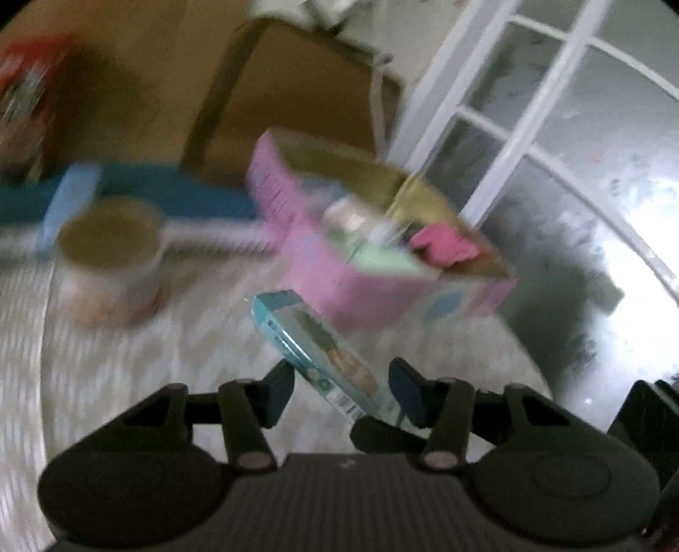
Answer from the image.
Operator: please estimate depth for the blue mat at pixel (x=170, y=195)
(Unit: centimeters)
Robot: I'd estimate 28.5 centimeters.
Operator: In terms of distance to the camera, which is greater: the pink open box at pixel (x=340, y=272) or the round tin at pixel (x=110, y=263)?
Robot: I think the pink open box.
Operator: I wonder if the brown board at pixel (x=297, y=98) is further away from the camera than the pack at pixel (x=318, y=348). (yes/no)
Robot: Yes
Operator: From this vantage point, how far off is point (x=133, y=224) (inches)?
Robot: The depth is 6.3 inches.
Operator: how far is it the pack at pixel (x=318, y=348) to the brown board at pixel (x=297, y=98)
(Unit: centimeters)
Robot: I'd say 43.2 centimeters.
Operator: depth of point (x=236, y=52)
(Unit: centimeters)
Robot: 32.2 centimeters or so.
